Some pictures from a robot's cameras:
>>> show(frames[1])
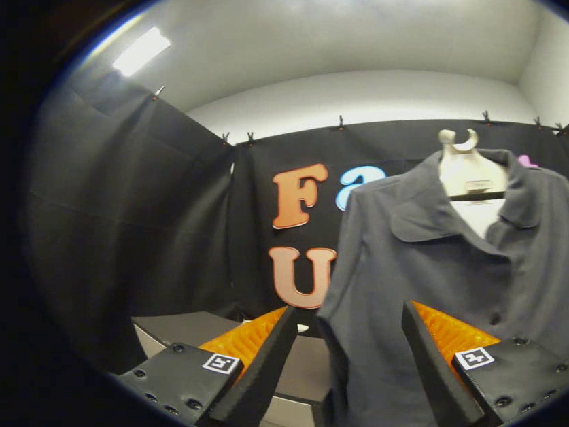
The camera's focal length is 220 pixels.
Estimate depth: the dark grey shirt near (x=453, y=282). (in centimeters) 19.5
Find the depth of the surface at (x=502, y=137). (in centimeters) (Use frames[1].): 62.2
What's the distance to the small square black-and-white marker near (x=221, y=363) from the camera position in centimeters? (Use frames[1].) 6.9
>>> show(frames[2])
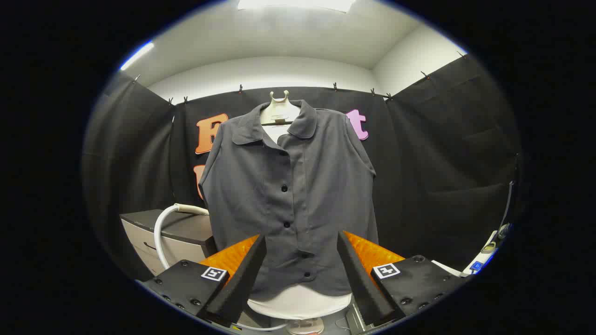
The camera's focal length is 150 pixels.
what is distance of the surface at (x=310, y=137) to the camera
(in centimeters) 38.1
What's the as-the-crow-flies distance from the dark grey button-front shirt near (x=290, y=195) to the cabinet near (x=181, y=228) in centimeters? 44.2
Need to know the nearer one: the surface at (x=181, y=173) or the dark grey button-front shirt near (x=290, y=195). dark grey button-front shirt near (x=290, y=195)
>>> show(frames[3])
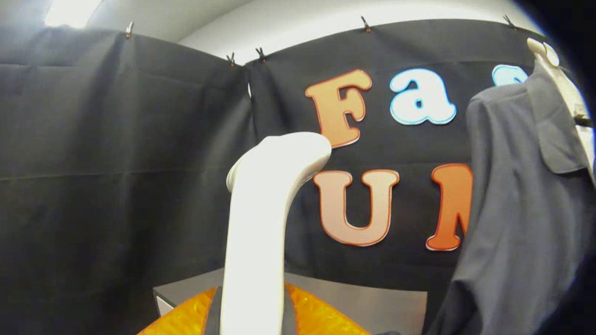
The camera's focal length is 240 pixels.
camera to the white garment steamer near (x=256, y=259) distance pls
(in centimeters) 11.3
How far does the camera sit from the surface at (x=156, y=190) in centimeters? 71.4
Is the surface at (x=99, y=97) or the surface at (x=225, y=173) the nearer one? surface at (x=99, y=97)
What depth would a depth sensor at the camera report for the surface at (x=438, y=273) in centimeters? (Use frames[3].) 70.5
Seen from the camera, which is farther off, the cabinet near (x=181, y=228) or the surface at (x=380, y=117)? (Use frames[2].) surface at (x=380, y=117)
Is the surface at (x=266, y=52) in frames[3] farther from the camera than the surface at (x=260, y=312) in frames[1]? Yes
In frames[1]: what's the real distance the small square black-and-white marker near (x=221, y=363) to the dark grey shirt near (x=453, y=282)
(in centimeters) 25.9
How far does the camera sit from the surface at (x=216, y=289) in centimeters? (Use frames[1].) 111.1
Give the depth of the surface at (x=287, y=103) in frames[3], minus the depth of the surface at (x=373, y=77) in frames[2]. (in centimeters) -56.5
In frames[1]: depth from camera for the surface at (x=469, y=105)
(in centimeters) 111.3
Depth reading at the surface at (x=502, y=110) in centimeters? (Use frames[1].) 97.3
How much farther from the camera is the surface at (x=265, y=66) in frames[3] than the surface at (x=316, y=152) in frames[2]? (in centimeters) 83.7
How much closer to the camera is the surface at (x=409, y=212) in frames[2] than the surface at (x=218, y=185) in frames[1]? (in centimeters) 32.8
